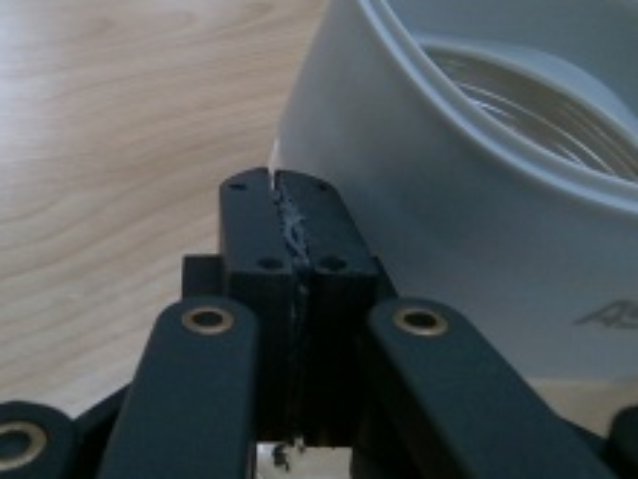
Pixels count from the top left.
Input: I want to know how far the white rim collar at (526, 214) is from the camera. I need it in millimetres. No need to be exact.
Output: 92
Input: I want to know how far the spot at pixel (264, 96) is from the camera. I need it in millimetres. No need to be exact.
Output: 259
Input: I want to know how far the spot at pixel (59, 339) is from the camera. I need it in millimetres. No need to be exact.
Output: 150
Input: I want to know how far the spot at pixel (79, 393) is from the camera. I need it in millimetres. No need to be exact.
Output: 143
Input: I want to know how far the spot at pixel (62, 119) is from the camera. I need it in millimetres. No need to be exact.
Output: 204
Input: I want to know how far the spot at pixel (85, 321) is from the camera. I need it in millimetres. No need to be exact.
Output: 156
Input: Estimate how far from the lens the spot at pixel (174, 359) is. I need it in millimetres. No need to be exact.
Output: 67
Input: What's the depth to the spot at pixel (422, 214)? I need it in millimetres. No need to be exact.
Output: 101
